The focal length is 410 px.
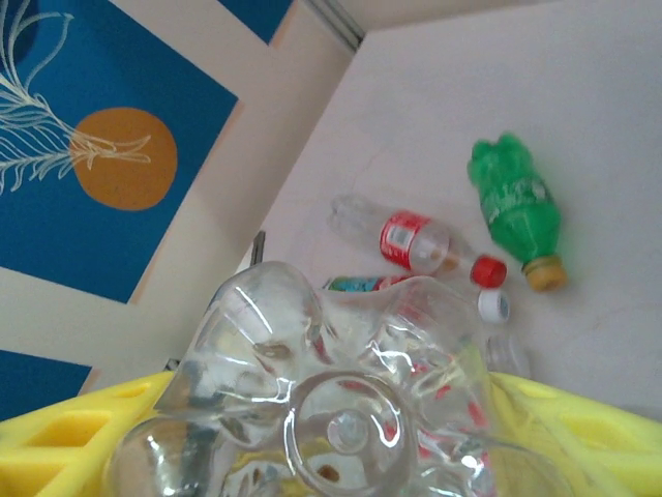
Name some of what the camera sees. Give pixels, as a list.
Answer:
- clear bottle [341, 404]

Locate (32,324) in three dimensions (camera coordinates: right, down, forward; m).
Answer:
(-0.458, 0.117, 0.622)

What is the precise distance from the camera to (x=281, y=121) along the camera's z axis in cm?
77.5

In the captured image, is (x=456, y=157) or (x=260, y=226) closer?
(x=456, y=157)

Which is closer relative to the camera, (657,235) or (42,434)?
(42,434)

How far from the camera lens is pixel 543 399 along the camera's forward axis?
0.08 meters

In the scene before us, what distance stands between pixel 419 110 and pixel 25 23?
53.4 centimetres

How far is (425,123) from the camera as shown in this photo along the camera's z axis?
1.824ft

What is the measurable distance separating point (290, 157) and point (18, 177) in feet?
1.44

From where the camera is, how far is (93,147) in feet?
1.99

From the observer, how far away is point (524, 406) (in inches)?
2.92

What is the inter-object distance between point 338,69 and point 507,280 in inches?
23.36

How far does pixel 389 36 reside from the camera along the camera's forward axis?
70.2cm

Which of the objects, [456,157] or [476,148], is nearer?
[476,148]

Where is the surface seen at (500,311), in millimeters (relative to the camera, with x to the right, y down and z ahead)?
(147, 54, 348)

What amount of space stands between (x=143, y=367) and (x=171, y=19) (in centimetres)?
59.4

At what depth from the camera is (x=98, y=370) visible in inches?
27.60

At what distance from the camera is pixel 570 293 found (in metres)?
0.35
